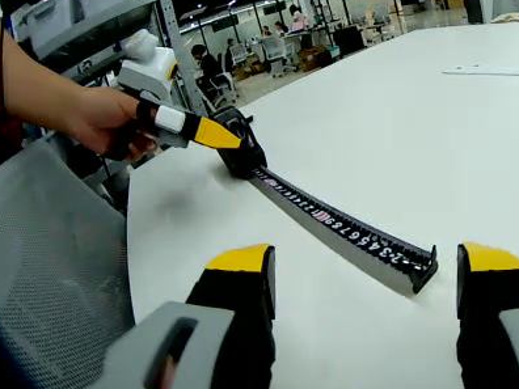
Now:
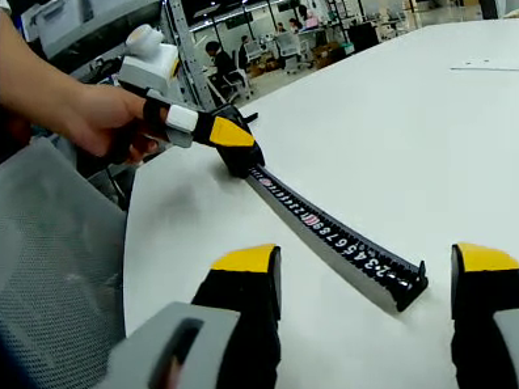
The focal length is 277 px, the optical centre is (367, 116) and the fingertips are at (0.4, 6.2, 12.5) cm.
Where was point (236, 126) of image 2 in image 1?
[223, 127]
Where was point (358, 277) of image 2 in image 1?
[374, 264]
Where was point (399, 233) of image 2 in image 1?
[406, 225]
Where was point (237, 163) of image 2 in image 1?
[239, 164]
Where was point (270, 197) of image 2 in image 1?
[277, 196]
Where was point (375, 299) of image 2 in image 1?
[390, 283]
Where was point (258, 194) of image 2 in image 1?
[264, 194]
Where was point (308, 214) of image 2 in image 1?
[318, 210]
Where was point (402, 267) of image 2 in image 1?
[414, 253]
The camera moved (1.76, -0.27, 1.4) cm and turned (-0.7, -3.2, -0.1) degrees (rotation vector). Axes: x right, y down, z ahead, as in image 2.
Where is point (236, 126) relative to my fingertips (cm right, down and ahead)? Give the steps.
Match in image 1: (223, 127)
Lens distortion: too large to triangulate
Depth by eye ≈ 27.3 cm
Right of the camera ≈ -14.0 cm
Down from the camera ≈ 1.1 cm
Offset = (right, down, depth) − fingertips = (-14.0, 1.1, 27.3) − (0.4, 6.2, 12.5) = (-14.4, -5.1, 14.8) cm
Between the fingers? no
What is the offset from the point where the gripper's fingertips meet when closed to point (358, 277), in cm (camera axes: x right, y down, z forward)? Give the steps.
Match in image 1: (374, 264)
Lens distortion: too large to triangulate
Depth by eye ≈ 14.1 cm
Right of the camera ≈ -0.5 cm
Down from the camera ≈ 9.3 cm
Offset = (right, down, depth) − fingertips = (-0.5, 9.3, 14.1) − (0.4, 6.2, 12.5) = (-0.9, 3.1, 1.6) cm
Between the fingers? no
